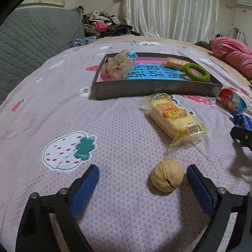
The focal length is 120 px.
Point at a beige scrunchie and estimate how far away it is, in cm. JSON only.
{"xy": [117, 65], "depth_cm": 24.6}
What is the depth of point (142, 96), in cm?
23.0
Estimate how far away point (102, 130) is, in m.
0.15
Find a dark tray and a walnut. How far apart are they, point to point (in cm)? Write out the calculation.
Dark tray: at (155, 90), depth ~ 22.9 cm
Walnut: at (167, 178), depth ~ 9.9 cm
Difference across the image ~ 12.5 cm
Depth difference = 22.9 - 9.9 = 13.0 cm
Distance = sqrt(difference across the image**2 + depth difference**2) = sqrt(12.5**2 + 13.0**2) = 18.0 cm
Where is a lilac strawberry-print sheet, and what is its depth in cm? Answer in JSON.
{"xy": [49, 116], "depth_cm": 16.3}
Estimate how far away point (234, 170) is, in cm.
11.6
